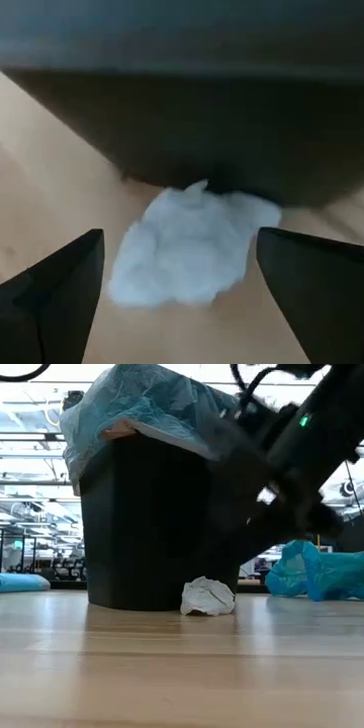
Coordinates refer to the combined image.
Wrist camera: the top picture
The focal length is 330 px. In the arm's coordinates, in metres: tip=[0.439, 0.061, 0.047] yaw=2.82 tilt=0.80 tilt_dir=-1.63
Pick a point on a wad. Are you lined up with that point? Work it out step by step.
Wad: at (191, 251)
Spot straight below the gripper: (192, 254)
Gap right in the picture ≈ -0.001 m
Gap up in the picture ≈ 0.002 m
Picture right, in the arm's axes = (cos(yaw), sin(yaw)) = (cos(2.82), sin(2.82)) = (-0.949, 0.316)
Picture up, in the arm's axes = (-sin(yaw), cos(yaw)) = (-0.316, -0.949)
Move = gap right × picture right + gap up × picture up = -0.001 × (-0.949, 0.316) + 0.002 × (-0.316, -0.949) = (0.000, -0.002) m
Target = tip + move = (0.439, 0.061) + (0.000, -0.002) = (0.439, 0.059) m
Length of the move = √(0.000² + (-0.002)²) = 0.002 m
Lined up (within 0.02 m)? 0.002 < 0.02, so yes
